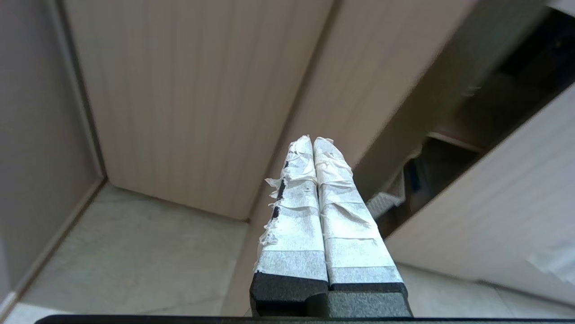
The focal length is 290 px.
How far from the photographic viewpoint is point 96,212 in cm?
84.4

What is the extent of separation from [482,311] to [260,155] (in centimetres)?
100.0

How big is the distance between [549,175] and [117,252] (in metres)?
1.062

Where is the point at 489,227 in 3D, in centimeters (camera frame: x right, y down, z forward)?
(54.7, 16.7, 79.0)

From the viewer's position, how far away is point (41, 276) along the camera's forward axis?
708mm

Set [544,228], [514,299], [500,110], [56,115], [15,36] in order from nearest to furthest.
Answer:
[15,36], [56,115], [544,228], [500,110], [514,299]

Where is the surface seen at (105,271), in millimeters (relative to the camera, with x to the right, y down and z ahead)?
(-475, 274, 758)

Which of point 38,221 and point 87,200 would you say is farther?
point 87,200

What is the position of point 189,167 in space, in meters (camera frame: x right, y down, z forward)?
(-0.254, 0.004, 0.753)

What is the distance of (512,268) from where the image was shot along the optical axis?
0.974 meters

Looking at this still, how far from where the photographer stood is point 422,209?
76.8 centimetres

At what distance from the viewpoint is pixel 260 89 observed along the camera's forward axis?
542 mm

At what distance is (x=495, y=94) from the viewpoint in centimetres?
90.5

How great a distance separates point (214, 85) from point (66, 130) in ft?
1.262

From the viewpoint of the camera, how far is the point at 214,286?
81.8 cm

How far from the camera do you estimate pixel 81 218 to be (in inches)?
32.38

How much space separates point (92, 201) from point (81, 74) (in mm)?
414

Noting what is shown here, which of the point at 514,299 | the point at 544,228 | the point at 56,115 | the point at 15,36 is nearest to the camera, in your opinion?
the point at 15,36

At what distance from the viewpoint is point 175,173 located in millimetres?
778

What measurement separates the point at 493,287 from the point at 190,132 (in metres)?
1.233

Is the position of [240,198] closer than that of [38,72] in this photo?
No

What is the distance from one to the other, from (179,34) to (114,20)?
4.18 inches

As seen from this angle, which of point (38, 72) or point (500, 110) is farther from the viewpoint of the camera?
point (500, 110)
